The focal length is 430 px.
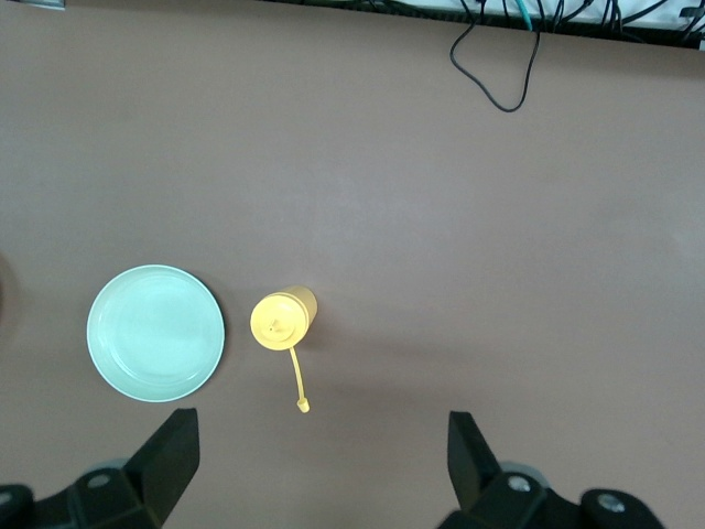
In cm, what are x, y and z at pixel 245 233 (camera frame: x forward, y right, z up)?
(63.3, -16.4, 5.0)

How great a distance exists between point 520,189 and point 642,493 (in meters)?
0.499

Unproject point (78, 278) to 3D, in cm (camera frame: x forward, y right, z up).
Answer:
(63.3, -41.4, -1.8)

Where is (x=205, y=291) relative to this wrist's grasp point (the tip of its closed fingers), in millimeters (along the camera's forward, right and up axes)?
(453, -206, 24)

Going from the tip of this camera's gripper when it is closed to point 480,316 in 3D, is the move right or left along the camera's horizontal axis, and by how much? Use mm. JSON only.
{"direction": "right", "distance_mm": 199}

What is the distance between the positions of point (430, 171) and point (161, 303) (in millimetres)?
443

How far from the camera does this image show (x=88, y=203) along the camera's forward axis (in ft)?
2.070

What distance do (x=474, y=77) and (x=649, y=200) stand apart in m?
0.322

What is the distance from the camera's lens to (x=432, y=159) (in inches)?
24.93

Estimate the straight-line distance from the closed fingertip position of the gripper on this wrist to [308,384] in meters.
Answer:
0.491

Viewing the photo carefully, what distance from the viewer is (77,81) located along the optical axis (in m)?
0.627

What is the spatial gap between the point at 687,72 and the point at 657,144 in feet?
0.382

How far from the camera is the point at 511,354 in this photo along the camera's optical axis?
63.9cm

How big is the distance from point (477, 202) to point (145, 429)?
0.603 m

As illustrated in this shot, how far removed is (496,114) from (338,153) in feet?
0.795

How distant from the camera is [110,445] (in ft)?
2.092

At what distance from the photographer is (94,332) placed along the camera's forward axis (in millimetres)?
614

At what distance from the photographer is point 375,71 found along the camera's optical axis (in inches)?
24.81

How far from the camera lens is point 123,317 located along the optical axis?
2.052ft

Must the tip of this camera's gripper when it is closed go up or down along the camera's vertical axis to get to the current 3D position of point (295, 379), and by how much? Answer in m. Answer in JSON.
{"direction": "down", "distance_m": 0.109}

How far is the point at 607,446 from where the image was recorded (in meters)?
0.642

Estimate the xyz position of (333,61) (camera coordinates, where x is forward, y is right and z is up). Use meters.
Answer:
(0.630, -0.033, 0.305)
